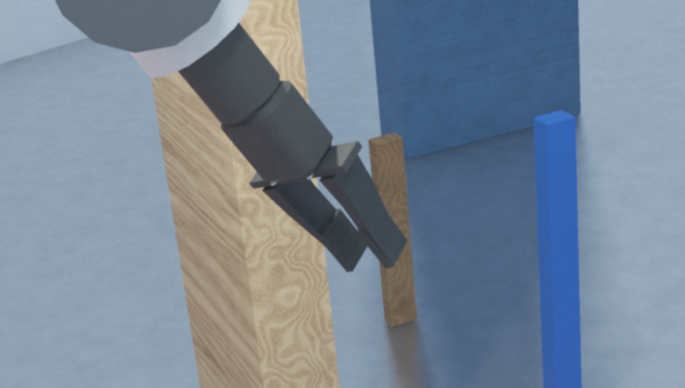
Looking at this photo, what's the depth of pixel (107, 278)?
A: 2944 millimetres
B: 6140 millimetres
A
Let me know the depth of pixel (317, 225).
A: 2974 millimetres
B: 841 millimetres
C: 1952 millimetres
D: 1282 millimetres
B
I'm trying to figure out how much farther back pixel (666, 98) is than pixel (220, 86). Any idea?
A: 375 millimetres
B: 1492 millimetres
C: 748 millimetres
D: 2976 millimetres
D
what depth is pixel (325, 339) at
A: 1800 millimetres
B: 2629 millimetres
A
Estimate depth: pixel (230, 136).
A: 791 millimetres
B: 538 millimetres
A
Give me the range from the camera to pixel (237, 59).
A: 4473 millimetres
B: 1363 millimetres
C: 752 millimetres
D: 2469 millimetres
C
